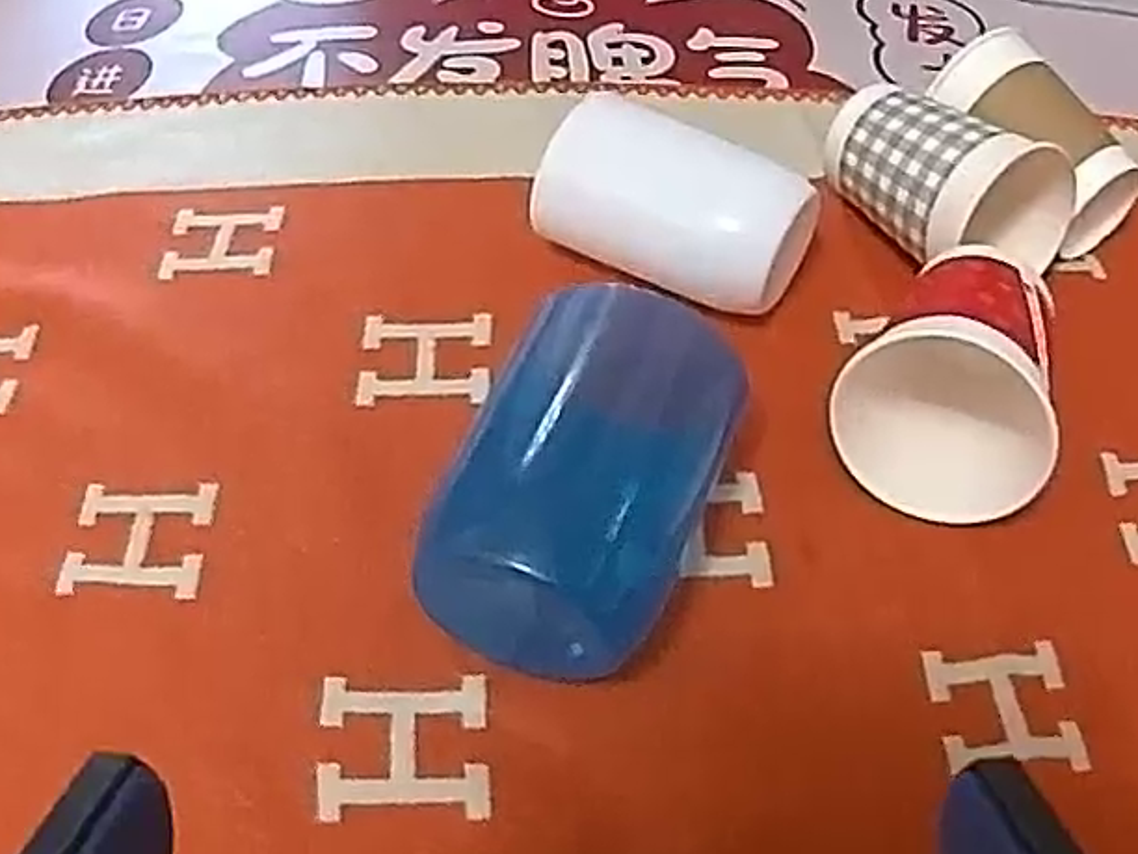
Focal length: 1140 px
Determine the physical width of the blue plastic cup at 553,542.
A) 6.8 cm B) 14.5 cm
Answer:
A
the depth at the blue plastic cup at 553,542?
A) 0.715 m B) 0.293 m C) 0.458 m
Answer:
B
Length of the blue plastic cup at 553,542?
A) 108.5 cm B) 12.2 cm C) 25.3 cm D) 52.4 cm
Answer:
B
